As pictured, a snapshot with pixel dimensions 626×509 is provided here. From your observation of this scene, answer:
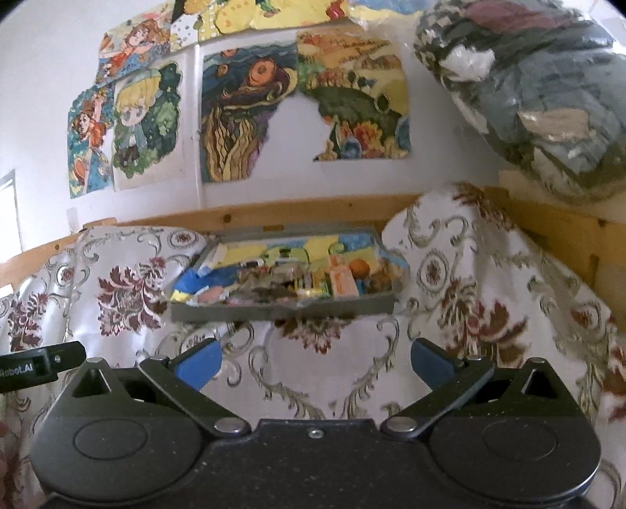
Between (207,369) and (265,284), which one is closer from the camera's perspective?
(207,369)

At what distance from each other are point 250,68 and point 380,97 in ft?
1.104

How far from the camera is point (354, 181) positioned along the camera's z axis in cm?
68.5

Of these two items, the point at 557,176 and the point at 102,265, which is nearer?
the point at 557,176

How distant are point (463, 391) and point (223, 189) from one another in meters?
0.737

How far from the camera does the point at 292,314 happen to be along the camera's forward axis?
0.422 metres

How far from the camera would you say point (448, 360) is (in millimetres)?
92

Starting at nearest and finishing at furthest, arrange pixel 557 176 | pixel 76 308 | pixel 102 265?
pixel 557 176
pixel 76 308
pixel 102 265

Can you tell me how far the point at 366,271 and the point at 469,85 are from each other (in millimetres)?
390

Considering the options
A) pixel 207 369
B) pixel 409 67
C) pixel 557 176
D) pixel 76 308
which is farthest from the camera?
pixel 409 67

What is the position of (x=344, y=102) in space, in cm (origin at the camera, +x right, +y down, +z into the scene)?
(6.8, -40.6, 62.5)

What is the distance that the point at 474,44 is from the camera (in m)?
0.312

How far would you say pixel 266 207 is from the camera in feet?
2.131

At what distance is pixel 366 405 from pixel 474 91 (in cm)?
52.5

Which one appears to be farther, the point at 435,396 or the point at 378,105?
the point at 378,105

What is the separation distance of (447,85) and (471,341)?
1.624 feet

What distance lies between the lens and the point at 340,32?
0.565 meters

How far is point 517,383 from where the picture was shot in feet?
0.208

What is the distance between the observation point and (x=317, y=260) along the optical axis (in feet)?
1.884

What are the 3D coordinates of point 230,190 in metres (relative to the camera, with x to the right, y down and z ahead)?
(-0.220, -0.205, 0.706)

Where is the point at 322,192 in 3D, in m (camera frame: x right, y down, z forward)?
(0.013, -0.190, 0.698)

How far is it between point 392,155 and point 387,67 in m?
0.235

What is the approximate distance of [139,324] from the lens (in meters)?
0.426
